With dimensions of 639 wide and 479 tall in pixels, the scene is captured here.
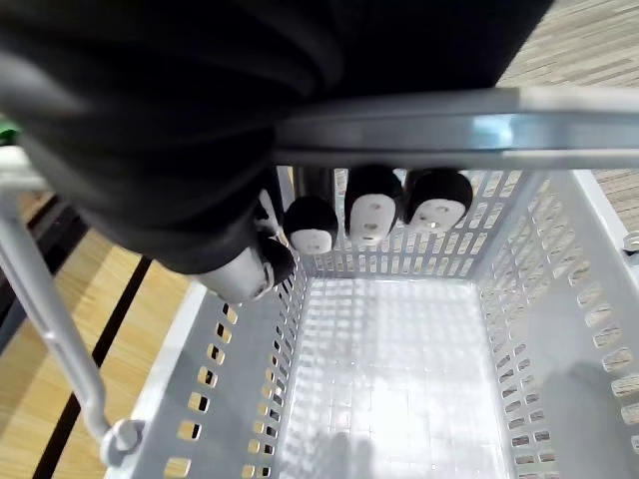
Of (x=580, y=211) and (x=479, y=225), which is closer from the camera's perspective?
(x=580, y=211)

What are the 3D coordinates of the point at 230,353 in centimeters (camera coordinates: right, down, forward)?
(-5.7, 7.2, 21.1)

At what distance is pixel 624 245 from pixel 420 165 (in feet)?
0.55

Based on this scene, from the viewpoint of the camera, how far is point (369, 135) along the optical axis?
6.8 centimetres

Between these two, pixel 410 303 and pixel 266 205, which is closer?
pixel 266 205

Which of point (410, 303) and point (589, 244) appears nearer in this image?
point (589, 244)

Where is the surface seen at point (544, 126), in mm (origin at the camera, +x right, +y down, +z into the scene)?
(48, -26, 61)

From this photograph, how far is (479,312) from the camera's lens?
341 millimetres

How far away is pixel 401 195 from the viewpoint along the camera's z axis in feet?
0.27

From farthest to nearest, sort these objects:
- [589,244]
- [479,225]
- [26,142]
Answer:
[479,225] > [589,244] > [26,142]

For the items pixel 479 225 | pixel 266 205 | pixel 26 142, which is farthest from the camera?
pixel 479 225

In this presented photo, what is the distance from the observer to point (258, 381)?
252 mm

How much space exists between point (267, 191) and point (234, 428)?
0.655 ft

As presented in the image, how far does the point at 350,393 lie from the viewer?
1.026 ft

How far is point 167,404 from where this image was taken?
0.15m

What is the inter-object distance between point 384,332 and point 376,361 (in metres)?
0.04

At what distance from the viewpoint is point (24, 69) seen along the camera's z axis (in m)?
0.04

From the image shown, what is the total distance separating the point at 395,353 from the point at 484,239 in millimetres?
152

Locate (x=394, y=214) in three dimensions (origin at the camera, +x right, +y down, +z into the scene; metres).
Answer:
(0.023, -0.010, 0.083)

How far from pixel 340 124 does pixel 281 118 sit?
13 mm

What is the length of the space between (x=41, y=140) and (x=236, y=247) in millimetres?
41

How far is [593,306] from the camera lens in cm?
17.5

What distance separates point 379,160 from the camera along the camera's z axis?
73 mm
